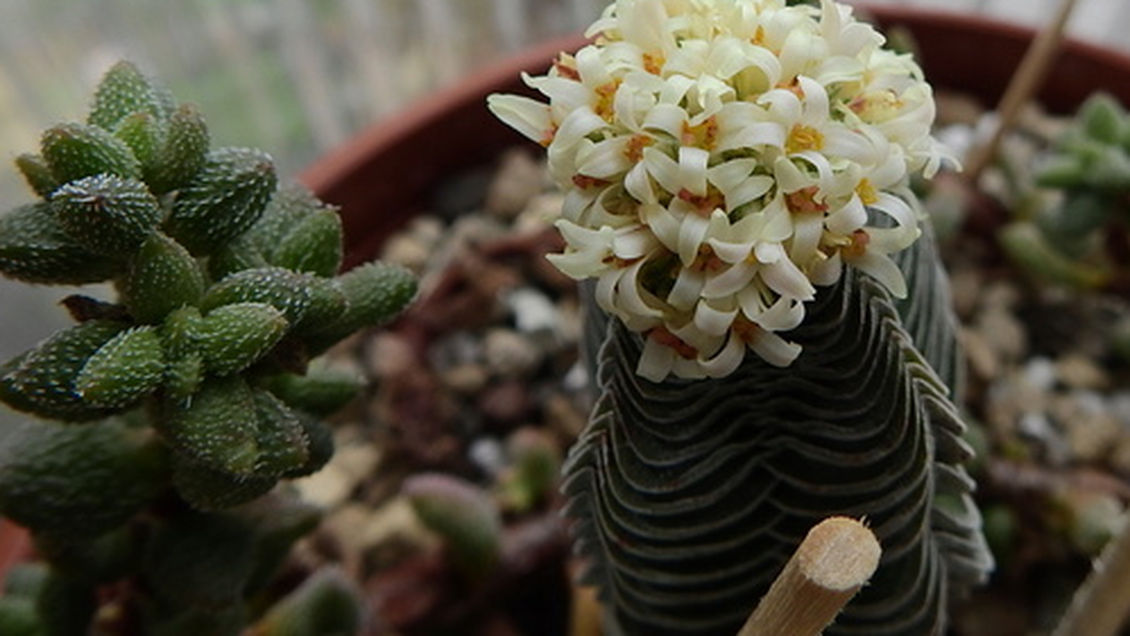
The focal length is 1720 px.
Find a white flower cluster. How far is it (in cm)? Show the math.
Location: (730, 161)
Edges: (553, 261), (916, 66)
Size in the image = √((916 − 553)² + (261 − 66)²) = 412 px
Real size ≈ 2.4 cm
Distance = focal length × real size ÷ size in the image = 1720 × 2.4 ÷ 412 = 10.0 cm
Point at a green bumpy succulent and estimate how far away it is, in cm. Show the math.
Location: (182, 290)
Edges: (64, 127), (309, 471)
Size in the image = √((309 − 64)² + (471 − 127)²) = 422 px
Real size ≈ 2.6 cm
Distance = focal length × real size ÷ size in the image = 1720 × 2.6 ÷ 422 = 10.6 cm
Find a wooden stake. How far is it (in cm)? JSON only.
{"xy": [1026, 80], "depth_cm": 15.3}
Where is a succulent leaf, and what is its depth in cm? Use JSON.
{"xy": [75, 476], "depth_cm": 11.4}
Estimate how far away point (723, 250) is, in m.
0.10
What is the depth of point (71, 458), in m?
0.12
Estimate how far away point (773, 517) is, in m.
0.11
